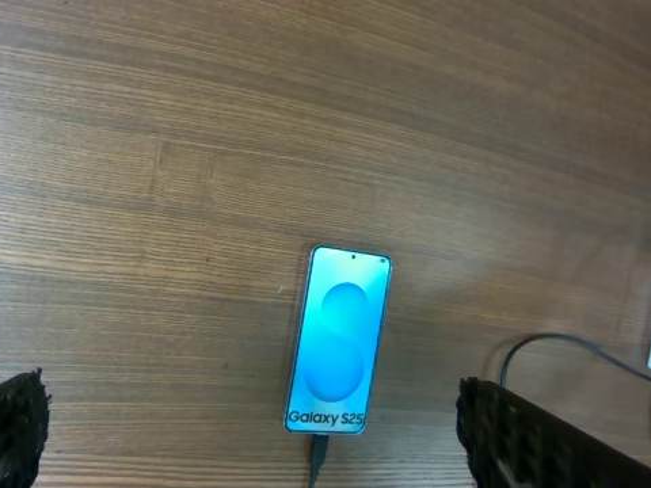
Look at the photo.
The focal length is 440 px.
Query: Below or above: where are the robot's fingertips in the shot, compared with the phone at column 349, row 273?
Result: Below.
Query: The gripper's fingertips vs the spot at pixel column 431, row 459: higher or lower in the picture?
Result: Higher.
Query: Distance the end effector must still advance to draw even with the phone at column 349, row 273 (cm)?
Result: Approximately 22.8 cm.
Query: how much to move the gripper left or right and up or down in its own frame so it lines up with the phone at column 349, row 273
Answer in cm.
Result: 6.9 cm to the right and 9.8 cm down.
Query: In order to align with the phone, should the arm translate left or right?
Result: Right.
